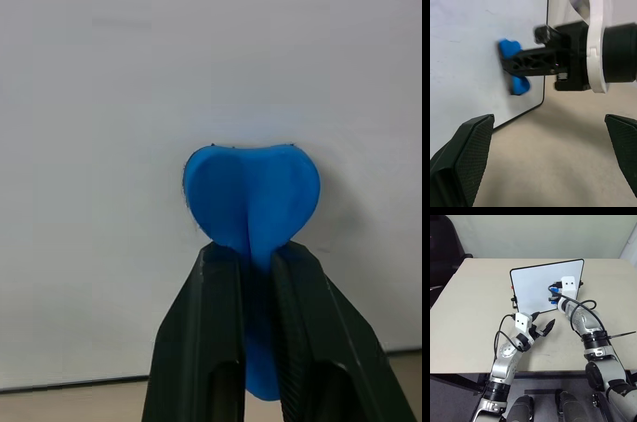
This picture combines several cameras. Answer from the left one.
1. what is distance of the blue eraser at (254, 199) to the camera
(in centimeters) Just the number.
8.5
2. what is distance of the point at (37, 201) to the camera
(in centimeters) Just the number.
10.1
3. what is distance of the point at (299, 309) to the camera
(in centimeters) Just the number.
6.7
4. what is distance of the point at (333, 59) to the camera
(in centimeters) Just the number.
8.6
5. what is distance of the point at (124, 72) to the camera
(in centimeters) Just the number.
8.6
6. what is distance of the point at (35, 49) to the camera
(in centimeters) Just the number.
8.3
